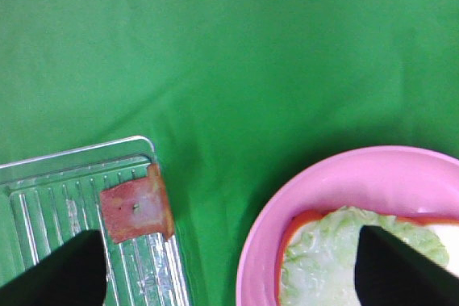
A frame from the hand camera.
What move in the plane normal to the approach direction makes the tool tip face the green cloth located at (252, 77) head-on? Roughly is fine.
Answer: It needs 2 cm right and 2 cm up.
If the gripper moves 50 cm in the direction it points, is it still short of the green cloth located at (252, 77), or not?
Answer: No.
